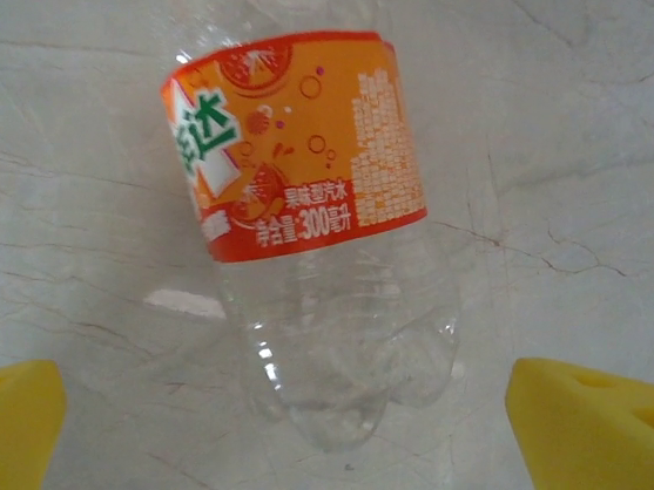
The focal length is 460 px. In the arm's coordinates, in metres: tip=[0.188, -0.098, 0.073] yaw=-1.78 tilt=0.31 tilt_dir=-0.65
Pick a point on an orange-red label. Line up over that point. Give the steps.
Orange-red label: pixel (294, 137)
Spot straight below the gripper: (283, 381)
Gap right in the picture ≈ 0.002 m
Gap up in the picture ≈ 0.049 m
Picture right, in the arm's axes = (cos(yaw), sin(yaw)) = (cos(-1.78), sin(-1.78)) = (-0.208, -0.978)
Picture up, in the arm's axes = (-sin(yaw), cos(yaw)) = (0.978, -0.208)
Move = gap right × picture right + gap up × picture up = 0.002 × (-0.208, -0.978) + 0.049 × (0.978, -0.208) = (0.048, -0.012) m
Target = tip + move = (0.188, -0.098) + (0.048, -0.012) = (0.236, -0.110) m
Distance to move = √(0.048² + (-0.012)²) = 0.049 m
Lined up before moving (within 0.02 m)? 0.049 ≥ 0.02, so no
